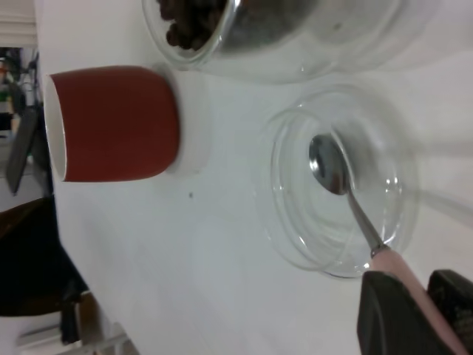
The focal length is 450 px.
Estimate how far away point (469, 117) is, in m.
0.158
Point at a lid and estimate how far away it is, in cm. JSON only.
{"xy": [312, 229], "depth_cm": 23.8}
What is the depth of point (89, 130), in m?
0.318
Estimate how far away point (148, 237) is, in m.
0.471
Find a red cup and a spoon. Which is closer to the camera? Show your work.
Red cup: at (111, 116), depth ≈ 32.5 cm
Spoon: at (327, 162), depth ≈ 21.2 cm
Depths: 21.2 < 32.5
Closer: spoon
